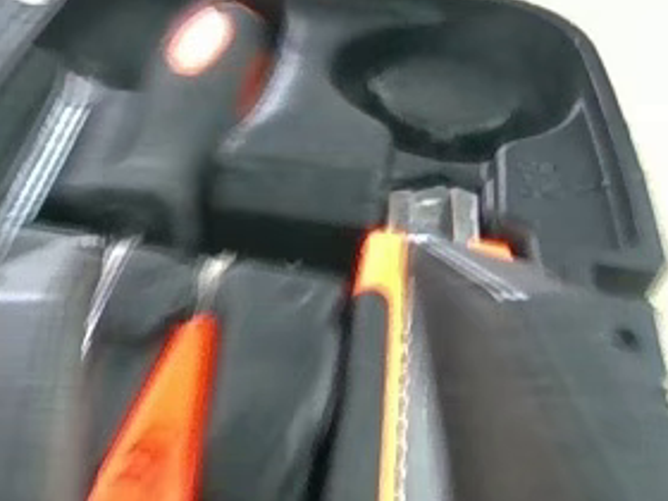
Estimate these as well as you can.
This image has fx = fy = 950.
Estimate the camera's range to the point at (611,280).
176 millimeters.
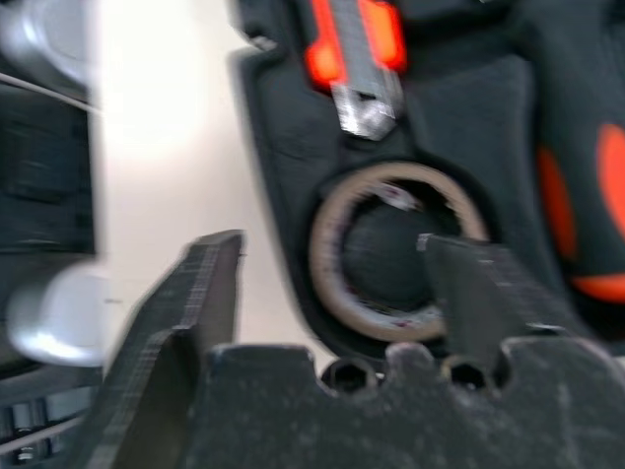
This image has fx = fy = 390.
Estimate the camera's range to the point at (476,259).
84 millimeters.
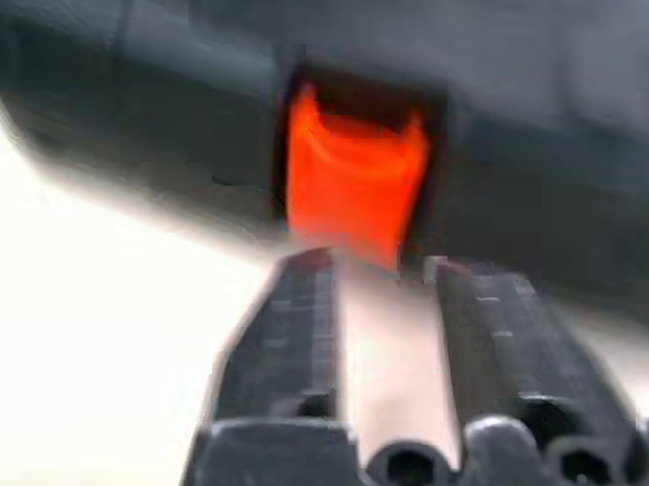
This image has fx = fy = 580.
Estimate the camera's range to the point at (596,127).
114 millimeters.
